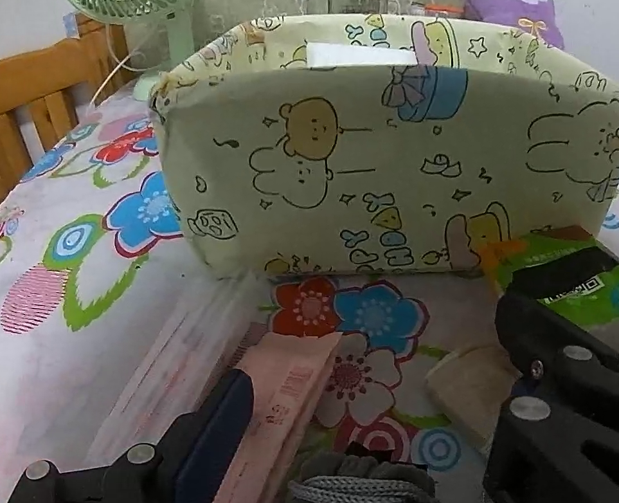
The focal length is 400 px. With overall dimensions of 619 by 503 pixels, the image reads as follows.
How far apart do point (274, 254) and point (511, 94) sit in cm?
11.7

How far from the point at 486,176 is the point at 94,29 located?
646 mm

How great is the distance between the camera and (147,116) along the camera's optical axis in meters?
0.41

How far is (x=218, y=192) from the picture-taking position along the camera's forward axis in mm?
154

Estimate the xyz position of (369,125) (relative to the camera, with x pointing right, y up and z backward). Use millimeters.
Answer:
(20, 44, -134)

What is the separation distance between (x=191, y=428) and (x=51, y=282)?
188 mm

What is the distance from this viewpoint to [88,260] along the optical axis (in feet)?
0.73

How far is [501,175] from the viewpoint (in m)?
0.14

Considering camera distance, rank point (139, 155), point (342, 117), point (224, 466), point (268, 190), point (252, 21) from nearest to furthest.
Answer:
point (224, 466) < point (342, 117) < point (268, 190) < point (252, 21) < point (139, 155)

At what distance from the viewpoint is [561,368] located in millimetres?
68

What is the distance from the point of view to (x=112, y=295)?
0.644 feet

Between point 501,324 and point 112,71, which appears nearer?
point 501,324

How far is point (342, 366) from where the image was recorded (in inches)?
5.99

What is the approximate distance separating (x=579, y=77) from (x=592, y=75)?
0.037ft

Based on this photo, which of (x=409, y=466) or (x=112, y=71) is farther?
(x=112, y=71)

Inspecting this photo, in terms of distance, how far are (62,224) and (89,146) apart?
0.491 feet

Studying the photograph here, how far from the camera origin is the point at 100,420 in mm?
141

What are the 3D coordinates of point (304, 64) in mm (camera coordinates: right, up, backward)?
(-8, 129, -254)

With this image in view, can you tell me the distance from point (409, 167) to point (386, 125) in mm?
20

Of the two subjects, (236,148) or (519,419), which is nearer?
(519,419)

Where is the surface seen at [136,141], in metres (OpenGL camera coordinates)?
(-0.171, 0.106, -0.350)

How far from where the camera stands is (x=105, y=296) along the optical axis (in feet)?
0.65

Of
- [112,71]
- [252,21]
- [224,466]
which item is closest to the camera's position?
[224,466]
